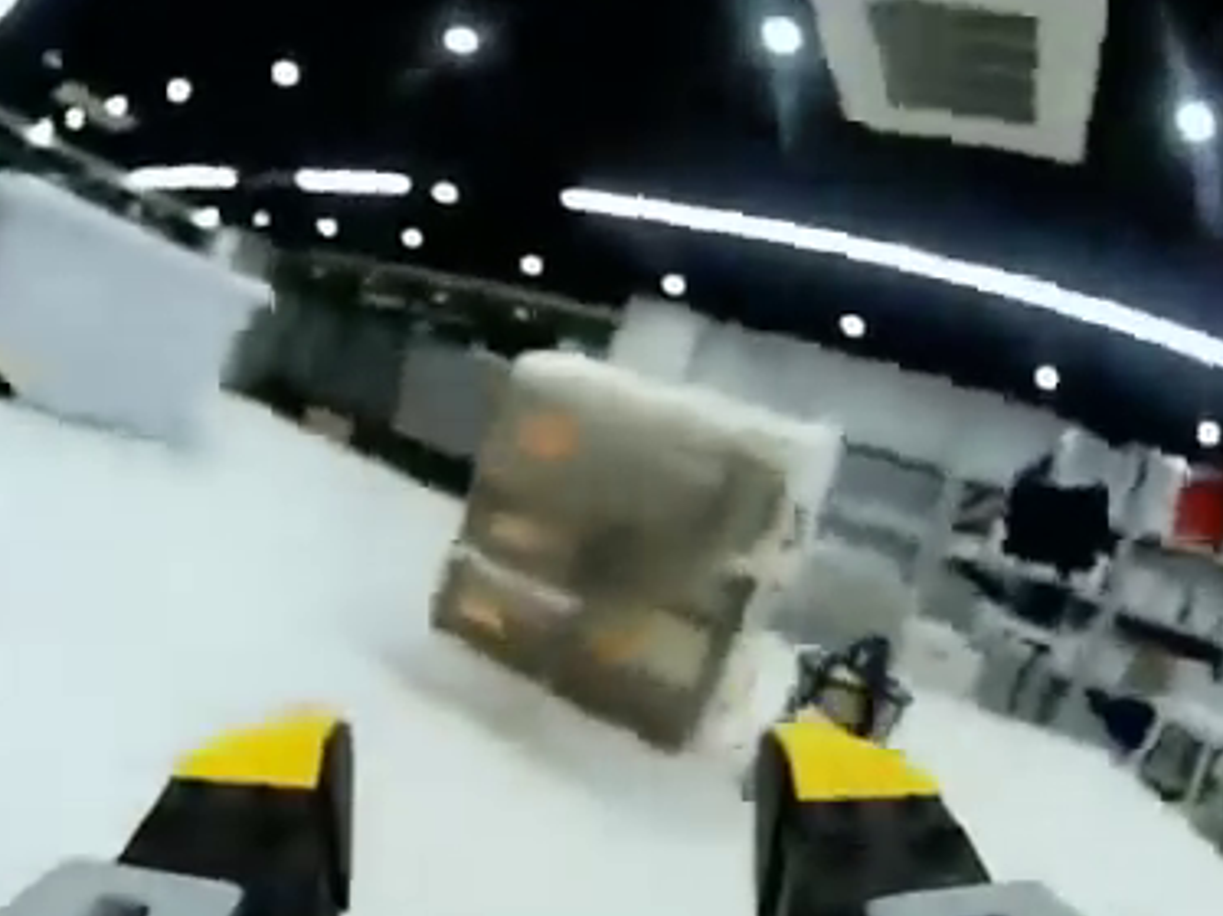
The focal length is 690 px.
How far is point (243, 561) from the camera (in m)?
0.501
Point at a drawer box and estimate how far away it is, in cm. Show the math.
Position in the image: (619, 547)
Edge pixels: (576, 700), (682, 384)
Size in the image = sqrt((682 - 576)^2 + (700 - 384)^2) = 333 px
Actual size ≈ 23.4 cm
Depth = focal length * actual size / size in the image = 690 * 23.4 / 333 = 48.5 cm
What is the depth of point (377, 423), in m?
5.930
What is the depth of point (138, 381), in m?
0.739
